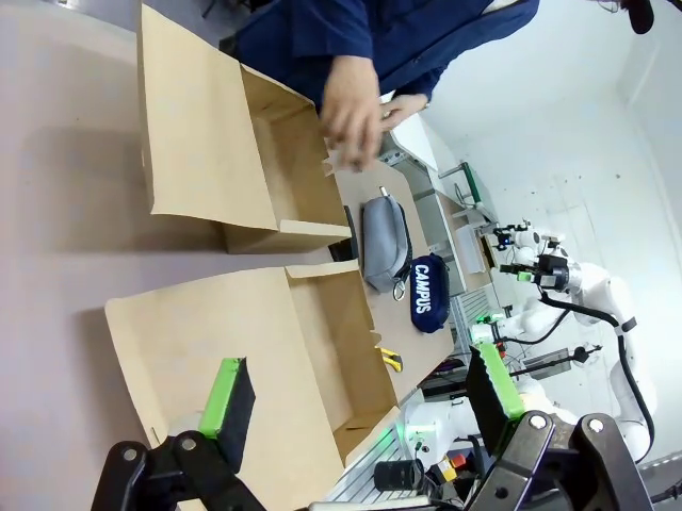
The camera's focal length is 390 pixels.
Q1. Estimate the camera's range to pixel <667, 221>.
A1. 94.4 in

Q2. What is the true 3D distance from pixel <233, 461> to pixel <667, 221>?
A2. 142.7 in

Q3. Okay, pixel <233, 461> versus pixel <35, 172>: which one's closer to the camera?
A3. pixel <233, 461>

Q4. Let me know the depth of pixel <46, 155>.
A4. 11.0 in

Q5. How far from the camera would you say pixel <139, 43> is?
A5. 10.3 in

